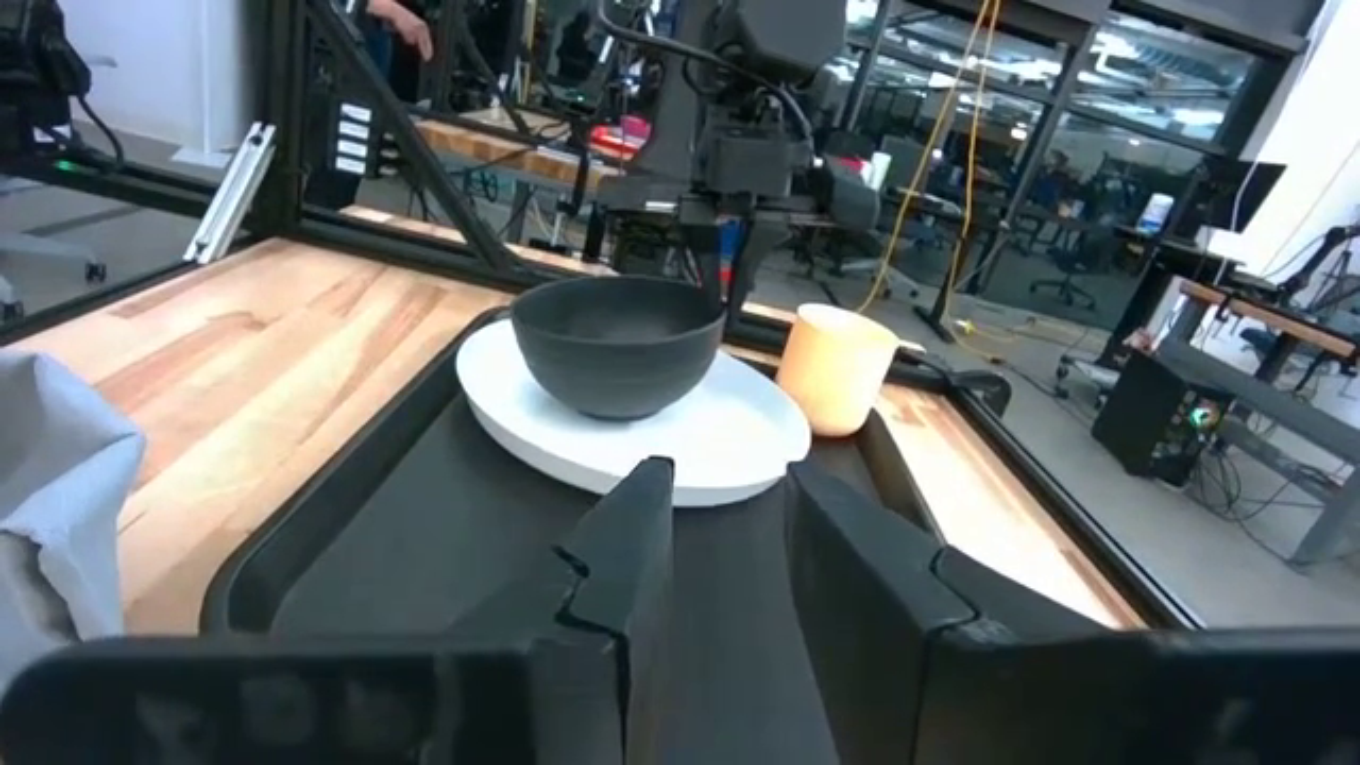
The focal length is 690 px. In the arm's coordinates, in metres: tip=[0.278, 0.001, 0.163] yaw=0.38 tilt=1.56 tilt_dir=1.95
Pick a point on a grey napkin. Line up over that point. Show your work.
Grey napkin: at (73, 447)
Going straight down, the gripper lands: below the picture
Error right in the picture ≈ -0.196 m
Error up in the picture ≈ 0.107 m
Picture right, in the arm's axes = (cos(yaw), sin(yaw)) = (cos(0.38), sin(0.38)) = (0.929, 0.371)
Picture up, in the arm's axes = (-sin(yaw), cos(yaw)) = (-0.371, 0.929)
Move = error right * picture right + error up * picture up = -0.196 * (0.929, 0.371) + 0.107 * (-0.371, 0.929) = (-0.222, 0.027) m
Goal = tip + move = (0.278, 0.001) + (-0.222, 0.027) = (0.056, 0.028) m
Length of the move = sqrt((-0.222)^2 + 0.027^2) = 0.224 m
Lined up before moving (within 0.02 m)? 0.224 >= 0.02, so no
